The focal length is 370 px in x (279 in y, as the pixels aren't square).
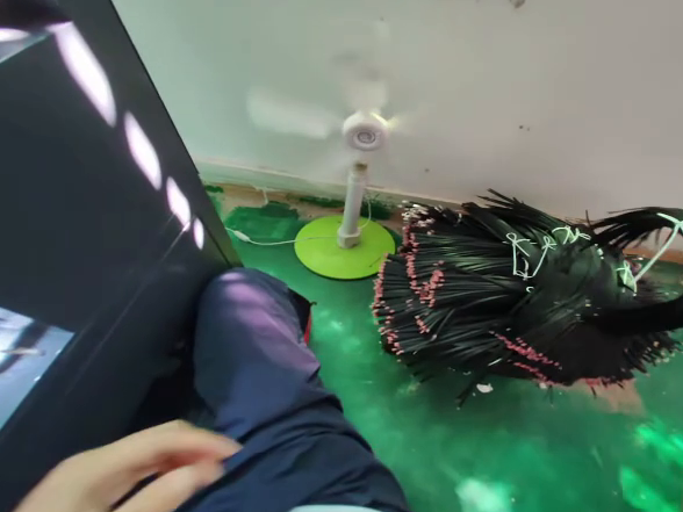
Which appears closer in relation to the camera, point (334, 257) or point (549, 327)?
point (549, 327)

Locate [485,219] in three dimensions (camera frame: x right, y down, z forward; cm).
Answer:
(32.7, -11.1, 79.1)

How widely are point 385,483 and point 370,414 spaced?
534 mm

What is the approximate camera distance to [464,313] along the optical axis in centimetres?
69.4

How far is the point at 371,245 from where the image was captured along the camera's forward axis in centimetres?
115.8

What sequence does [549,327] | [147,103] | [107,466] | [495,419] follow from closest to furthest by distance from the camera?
[107,466] < [147,103] < [549,327] < [495,419]

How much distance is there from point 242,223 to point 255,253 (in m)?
0.154

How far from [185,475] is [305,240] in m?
1.024

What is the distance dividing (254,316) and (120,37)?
39.4 centimetres

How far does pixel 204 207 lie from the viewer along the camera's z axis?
0.527 m

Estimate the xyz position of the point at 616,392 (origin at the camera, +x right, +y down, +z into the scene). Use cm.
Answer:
(81.4, 54.0, 96.8)

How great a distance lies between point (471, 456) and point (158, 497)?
0.923 metres

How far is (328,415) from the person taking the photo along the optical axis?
45.2cm

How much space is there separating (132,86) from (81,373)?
351mm

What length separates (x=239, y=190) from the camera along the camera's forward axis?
1267mm

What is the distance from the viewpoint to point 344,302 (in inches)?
43.69

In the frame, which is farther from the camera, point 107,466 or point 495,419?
point 495,419

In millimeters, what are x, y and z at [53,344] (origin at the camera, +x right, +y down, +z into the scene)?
(-243, 102, 362)

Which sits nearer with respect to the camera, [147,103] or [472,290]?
[147,103]

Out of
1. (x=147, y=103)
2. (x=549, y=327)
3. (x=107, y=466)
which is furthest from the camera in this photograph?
(x=549, y=327)

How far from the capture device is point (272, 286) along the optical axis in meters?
0.594

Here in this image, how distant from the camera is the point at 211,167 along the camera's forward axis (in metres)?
1.132

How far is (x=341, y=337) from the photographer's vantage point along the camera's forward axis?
102.8cm
